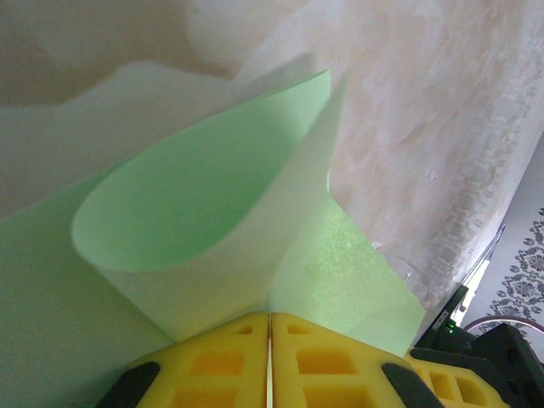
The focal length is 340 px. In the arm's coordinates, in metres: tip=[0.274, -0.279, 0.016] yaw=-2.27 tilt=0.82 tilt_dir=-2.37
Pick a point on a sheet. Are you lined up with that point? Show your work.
Sheet: pixel (195, 196)
Going straight down, the gripper lands at: (262, 323)
Error right in the image: about -0.017 m
Error up in the image: about 0.048 m
Image right, in the arm's axes = (cos(yaw), sin(yaw)) = (cos(-2.27), sin(-2.27)) = (-0.644, -0.765)
Image up, in the arm's axes = (-sin(yaw), cos(yaw)) = (0.765, -0.644)
Move = error right * image right + error up * image up = -0.017 * (-0.644, -0.765) + 0.048 * (0.765, -0.644) = (0.048, -0.018) m
Goal = tip + move = (0.274, -0.279) + (0.048, -0.018) = (0.322, -0.297) m
Distance to move = sqrt(0.048^2 + (-0.018)^2) = 0.051 m
Lined up (within 0.02 m)? 0.051 >= 0.02, so no
